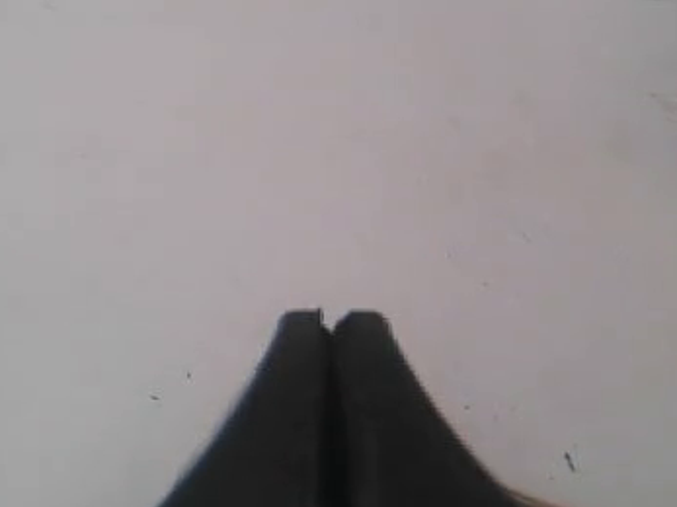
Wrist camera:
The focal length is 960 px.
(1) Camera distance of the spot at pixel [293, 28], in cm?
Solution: 57.7 cm
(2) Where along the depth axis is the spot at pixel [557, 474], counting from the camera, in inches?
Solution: 13.2 in
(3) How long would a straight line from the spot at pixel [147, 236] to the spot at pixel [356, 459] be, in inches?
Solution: 13.1 in
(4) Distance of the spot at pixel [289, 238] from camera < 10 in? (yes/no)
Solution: No
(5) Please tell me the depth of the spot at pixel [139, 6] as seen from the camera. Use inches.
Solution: 22.8 in
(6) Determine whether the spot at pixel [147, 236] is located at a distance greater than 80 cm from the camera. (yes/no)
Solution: No
